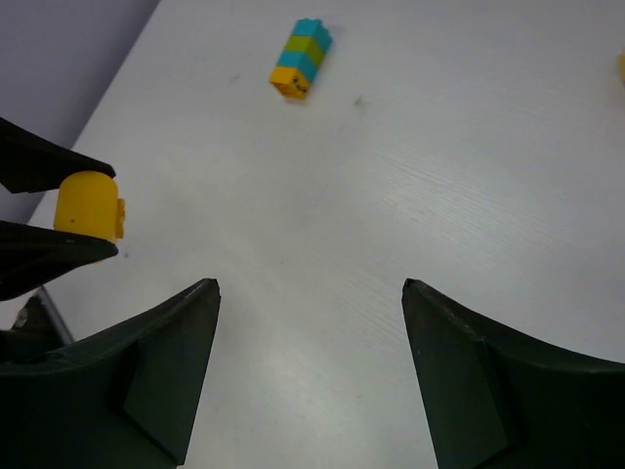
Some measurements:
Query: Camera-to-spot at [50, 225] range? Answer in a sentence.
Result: As far as I can tell, the spot at [50, 225] is 62.8 centimeters from the camera.
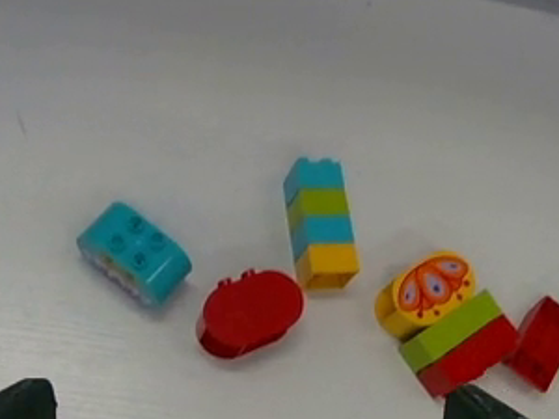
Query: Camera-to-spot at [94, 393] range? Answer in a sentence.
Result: As far as I can tell, the spot at [94, 393] is 40.8 centimeters from the camera.
